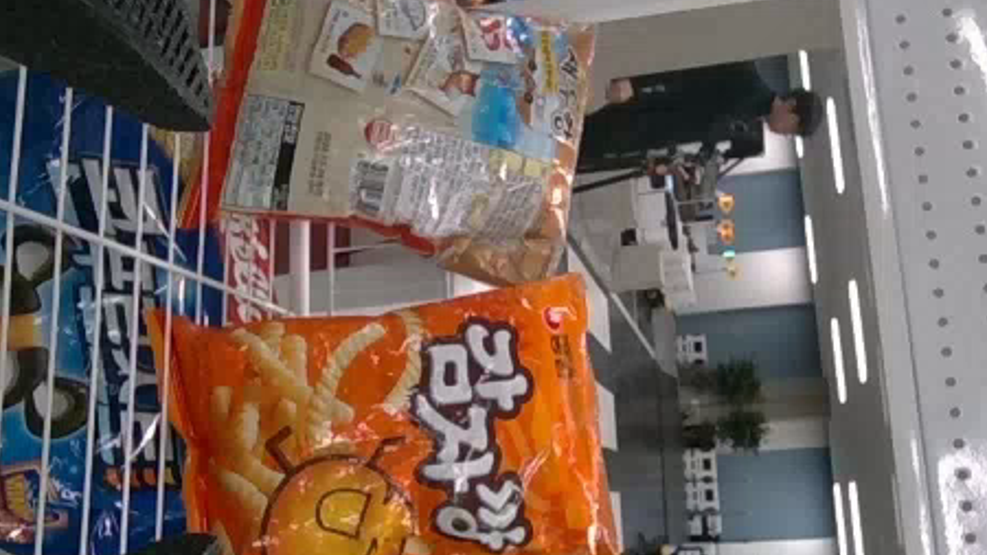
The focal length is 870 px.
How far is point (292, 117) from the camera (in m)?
0.44
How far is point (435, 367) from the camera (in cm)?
43.3
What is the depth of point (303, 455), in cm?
40.0
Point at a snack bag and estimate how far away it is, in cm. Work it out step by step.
Position in the image: (422, 442)
Opposite edges: (186, 489), (594, 416)
Apparent size = √((594 − 186)² + (489 − 416)²) = 414 px
Physical size ≈ 21.1 cm
Depth = focal length × physical size ÷ apparent size = 870 × 21.1 ÷ 414 = 44.3 cm
